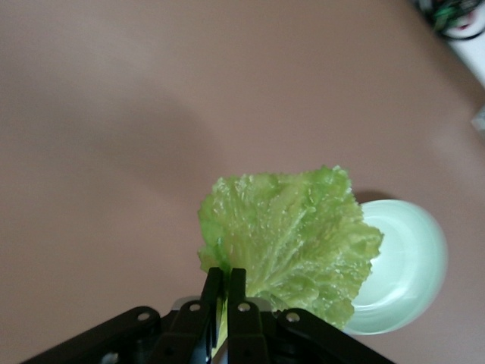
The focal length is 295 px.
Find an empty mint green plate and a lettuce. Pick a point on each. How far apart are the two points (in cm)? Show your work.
Empty mint green plate: pixel (404, 273), depth ≈ 43.1 cm
Lettuce: pixel (291, 239), depth ≈ 15.7 cm
Offset in the image plane ≈ 23.5 cm
Depth offset = 43.1 − 15.7 = 27.4 cm
Total distance = √(offset in the image plane² + depth offset²) = √(23.5² + 27.4²) = 36.1 cm
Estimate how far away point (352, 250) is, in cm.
16.2
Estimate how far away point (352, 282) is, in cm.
16.1
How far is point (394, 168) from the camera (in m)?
0.414
